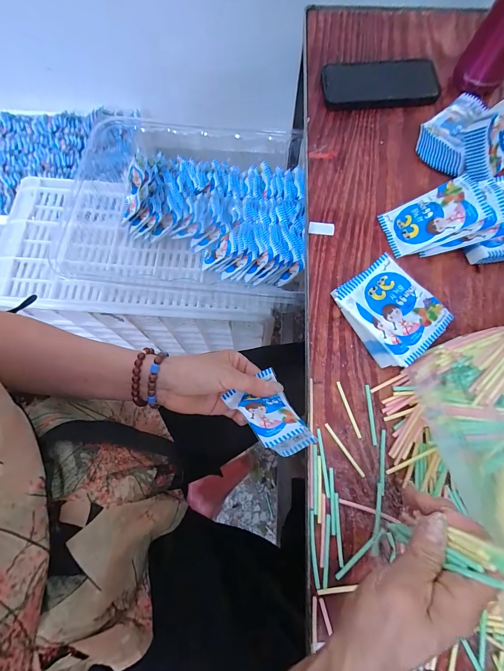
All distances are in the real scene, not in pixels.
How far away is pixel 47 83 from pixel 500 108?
41.04 inches

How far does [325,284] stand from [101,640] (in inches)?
16.67

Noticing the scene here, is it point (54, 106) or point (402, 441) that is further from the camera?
point (54, 106)

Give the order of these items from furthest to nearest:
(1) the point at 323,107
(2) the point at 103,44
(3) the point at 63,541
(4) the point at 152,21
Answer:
(2) the point at 103,44 > (4) the point at 152,21 > (1) the point at 323,107 > (3) the point at 63,541

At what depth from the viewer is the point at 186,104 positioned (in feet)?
2.92

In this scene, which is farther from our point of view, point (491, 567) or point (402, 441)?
point (402, 441)

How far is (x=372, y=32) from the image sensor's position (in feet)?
1.66

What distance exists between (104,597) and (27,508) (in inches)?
6.04

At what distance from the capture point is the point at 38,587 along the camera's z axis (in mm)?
207

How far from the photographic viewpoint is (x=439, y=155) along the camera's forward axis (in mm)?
417

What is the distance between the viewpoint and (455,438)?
0.30 meters

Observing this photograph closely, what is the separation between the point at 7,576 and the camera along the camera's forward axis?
0.19m

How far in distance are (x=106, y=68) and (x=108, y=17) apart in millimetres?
201

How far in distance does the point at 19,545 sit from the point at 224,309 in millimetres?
451

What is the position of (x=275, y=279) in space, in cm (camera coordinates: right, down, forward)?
(4.5, -10.9, 59.3)

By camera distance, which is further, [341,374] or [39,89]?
[39,89]

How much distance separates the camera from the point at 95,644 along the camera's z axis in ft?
0.92

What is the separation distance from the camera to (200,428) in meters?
0.51

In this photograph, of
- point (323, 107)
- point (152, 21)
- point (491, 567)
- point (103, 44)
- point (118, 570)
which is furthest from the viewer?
point (103, 44)

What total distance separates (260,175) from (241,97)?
0.41 metres

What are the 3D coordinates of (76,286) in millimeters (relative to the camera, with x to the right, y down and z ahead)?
(-355, -98, 623)

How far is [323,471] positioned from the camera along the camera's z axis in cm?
31.3

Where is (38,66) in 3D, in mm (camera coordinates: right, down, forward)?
(-523, -661, 756)
